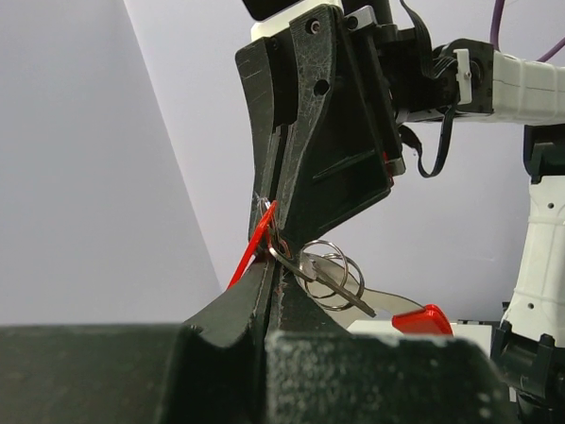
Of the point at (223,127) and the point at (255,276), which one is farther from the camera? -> point at (223,127)
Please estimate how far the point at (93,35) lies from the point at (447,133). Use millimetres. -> 865
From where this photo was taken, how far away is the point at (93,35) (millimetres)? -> 846
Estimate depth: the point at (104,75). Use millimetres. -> 864
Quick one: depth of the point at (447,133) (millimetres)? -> 276
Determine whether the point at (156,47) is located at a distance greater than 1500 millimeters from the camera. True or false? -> False.
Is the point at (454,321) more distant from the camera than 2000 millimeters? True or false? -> False.
